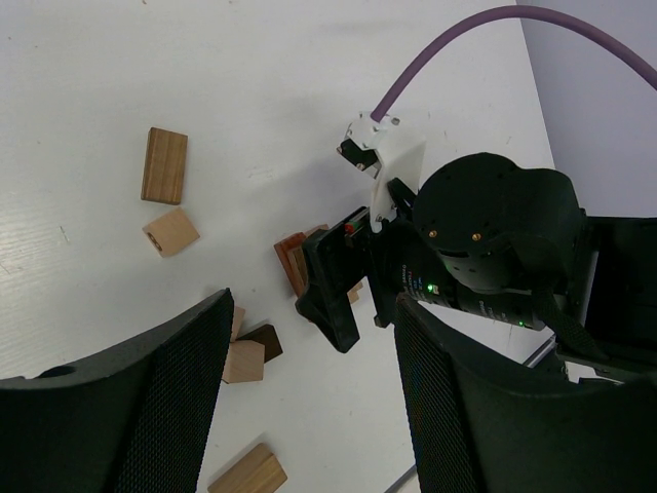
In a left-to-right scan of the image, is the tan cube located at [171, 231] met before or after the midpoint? before
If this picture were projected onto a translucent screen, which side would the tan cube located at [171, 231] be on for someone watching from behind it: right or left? right
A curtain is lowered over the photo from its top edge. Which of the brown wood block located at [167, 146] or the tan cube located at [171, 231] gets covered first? the brown wood block
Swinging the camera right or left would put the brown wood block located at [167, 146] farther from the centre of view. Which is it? right
